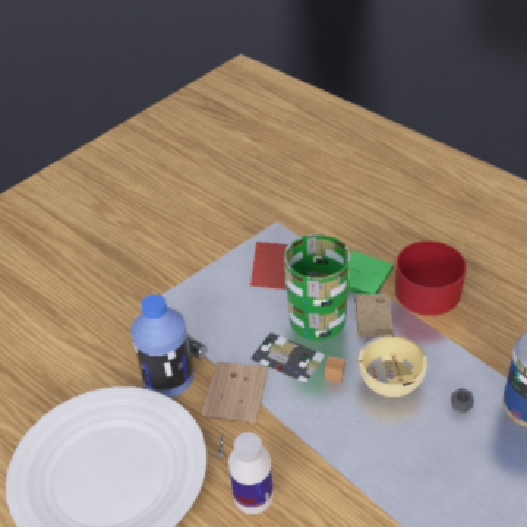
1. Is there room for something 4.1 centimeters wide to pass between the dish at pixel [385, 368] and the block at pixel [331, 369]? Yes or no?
No.
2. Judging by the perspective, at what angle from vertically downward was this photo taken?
46 degrees.
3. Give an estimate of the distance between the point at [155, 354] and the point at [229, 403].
11.5 centimeters.
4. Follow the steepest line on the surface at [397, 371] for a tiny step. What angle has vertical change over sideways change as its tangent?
1 degree.
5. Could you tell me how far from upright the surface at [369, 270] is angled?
88 degrees.
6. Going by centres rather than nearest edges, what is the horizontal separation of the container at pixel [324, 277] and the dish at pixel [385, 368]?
14.2 centimeters.
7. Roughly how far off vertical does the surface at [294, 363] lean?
90 degrees.
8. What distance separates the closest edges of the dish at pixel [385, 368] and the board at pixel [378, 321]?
3.1 centimeters.
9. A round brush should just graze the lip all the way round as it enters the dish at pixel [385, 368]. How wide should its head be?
7.8 centimeters.
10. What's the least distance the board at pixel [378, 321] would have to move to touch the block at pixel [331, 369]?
6.1 centimeters.
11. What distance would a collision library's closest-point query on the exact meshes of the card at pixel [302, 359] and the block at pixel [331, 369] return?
1.3 centimeters.
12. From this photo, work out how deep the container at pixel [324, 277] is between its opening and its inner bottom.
11.3 centimeters.
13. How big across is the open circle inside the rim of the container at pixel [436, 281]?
9.3 centimeters.
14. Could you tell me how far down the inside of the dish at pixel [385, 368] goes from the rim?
3.4 centimeters.
